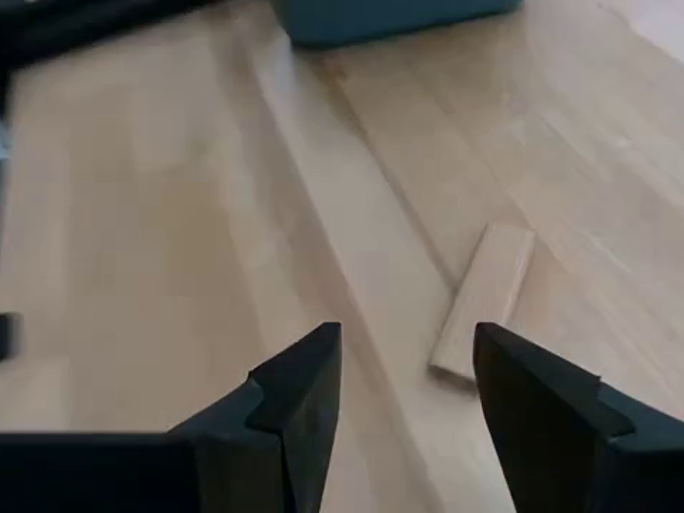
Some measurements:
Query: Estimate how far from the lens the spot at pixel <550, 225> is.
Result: approx. 220 mm
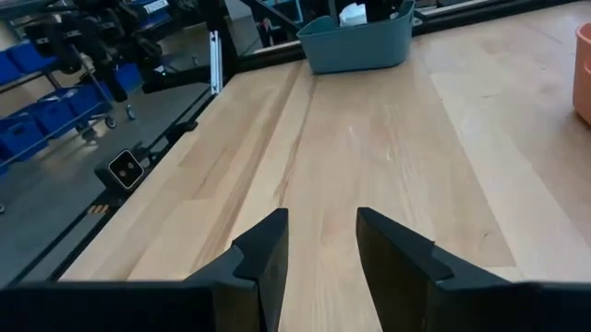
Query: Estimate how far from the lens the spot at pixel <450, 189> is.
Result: approx. 269 mm
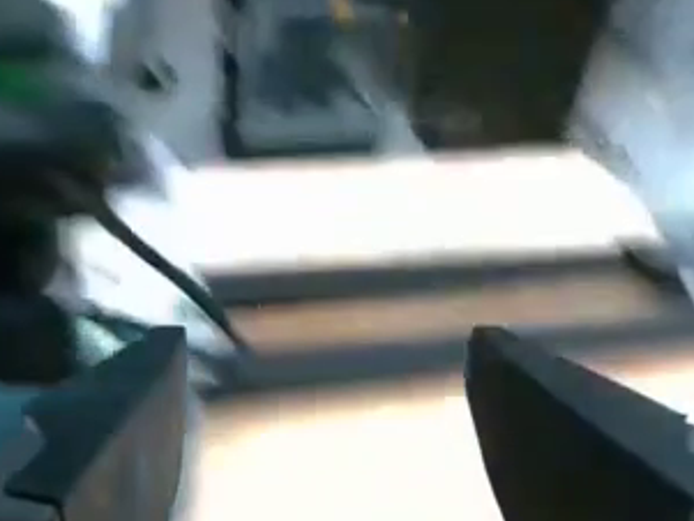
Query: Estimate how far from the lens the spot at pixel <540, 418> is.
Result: approx. 87 mm
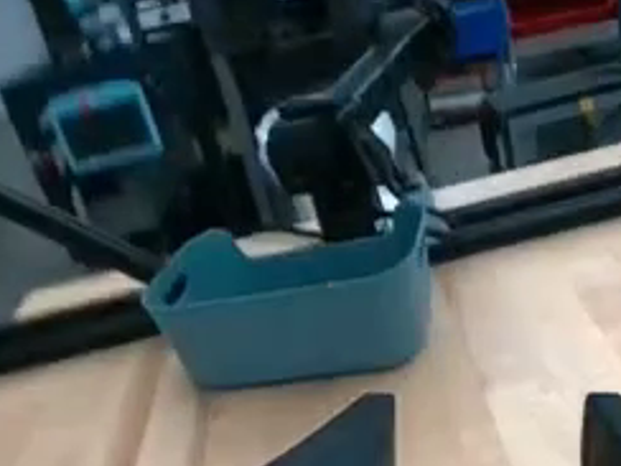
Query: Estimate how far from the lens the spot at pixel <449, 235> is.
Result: approx. 737 mm
